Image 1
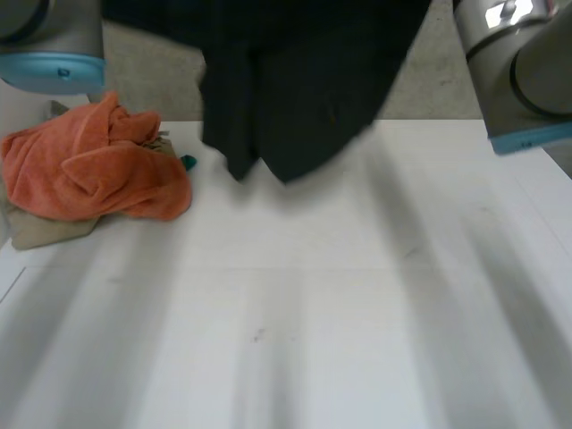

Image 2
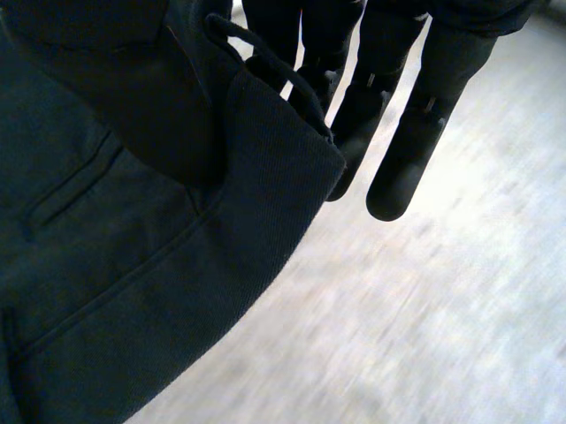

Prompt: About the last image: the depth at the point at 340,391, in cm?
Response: 47 cm

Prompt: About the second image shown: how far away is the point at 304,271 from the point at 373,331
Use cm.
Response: 14 cm

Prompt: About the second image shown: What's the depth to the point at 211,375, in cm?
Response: 47 cm

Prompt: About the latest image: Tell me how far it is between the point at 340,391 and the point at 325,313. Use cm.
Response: 11 cm

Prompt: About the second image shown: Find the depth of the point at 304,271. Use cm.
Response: 56 cm

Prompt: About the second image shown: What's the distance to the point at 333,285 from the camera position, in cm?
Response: 55 cm

